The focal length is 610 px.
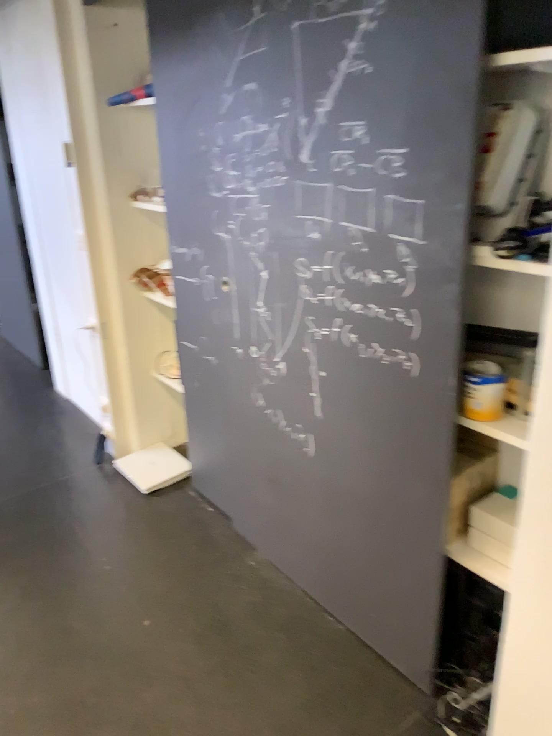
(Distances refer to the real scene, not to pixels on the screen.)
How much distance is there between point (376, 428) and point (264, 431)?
572 millimetres

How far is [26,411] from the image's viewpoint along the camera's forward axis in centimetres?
363

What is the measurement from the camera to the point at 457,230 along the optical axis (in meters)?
1.29

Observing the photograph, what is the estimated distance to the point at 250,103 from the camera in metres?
1.75

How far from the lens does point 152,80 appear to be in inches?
89.1

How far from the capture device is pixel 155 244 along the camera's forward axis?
2.80 meters

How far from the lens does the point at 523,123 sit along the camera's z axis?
1335mm

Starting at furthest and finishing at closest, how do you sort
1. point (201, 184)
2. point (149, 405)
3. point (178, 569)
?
point (149, 405), point (178, 569), point (201, 184)

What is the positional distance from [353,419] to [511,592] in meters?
0.58

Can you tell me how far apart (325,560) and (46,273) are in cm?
253

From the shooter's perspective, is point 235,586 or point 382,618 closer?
point 382,618

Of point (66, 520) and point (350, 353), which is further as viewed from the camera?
point (66, 520)

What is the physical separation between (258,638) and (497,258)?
1.40 meters

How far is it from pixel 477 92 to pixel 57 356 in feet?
10.4

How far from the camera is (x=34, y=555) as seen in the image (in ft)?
7.86

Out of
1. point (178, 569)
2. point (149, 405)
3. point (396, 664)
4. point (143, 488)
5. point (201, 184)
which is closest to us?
point (396, 664)

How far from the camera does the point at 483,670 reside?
1.76m

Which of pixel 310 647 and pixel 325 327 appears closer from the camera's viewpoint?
pixel 325 327

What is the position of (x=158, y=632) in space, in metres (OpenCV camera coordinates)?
(-0.38, 0.90, 2.01)

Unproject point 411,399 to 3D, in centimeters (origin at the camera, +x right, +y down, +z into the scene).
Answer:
(34, 10, 152)

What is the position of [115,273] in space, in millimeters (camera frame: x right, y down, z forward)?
(-726, -394, 2768)

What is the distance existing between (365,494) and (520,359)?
0.58 m

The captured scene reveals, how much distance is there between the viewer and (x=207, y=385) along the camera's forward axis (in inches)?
96.3
